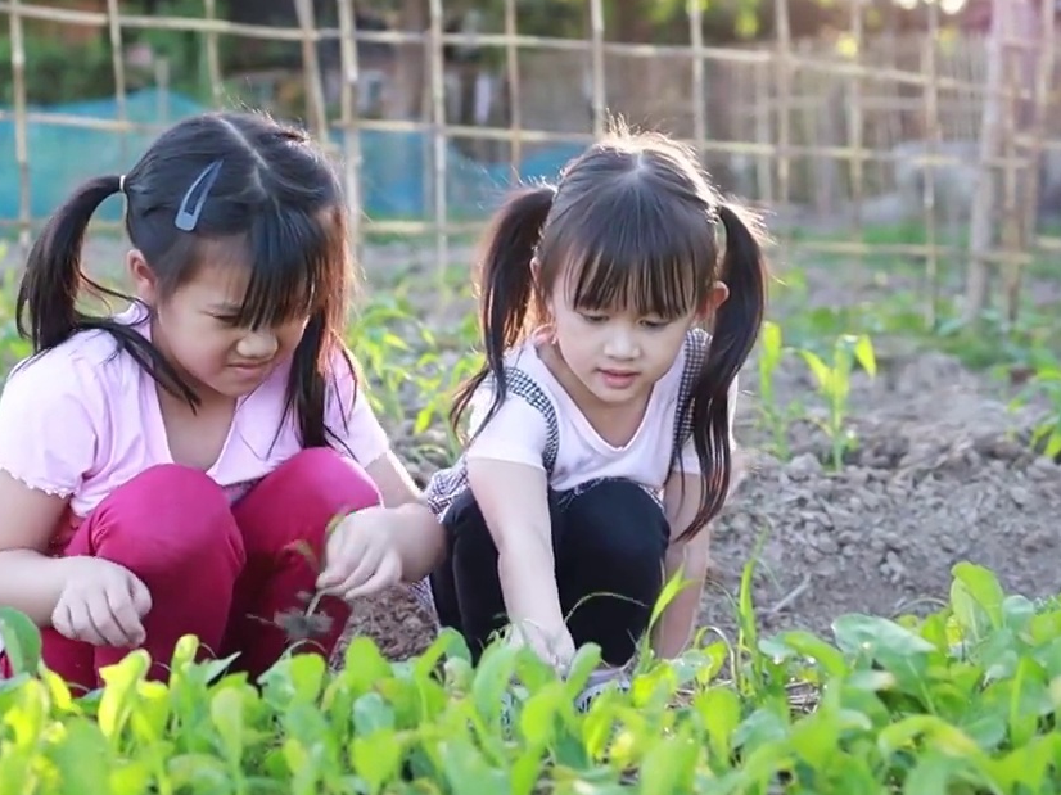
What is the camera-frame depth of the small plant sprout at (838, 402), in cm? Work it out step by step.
Edge pixels: (816, 353), (837, 469)
True size across the view ≈ 23.9 cm
Apparent size = √((837 - 816)² + (469 - 353)²) = 118 px
Focal length ≈ 1630 px
Distance = focal length × true size / apparent size = 1630 × 23.9 / 118 = 330.1 cm
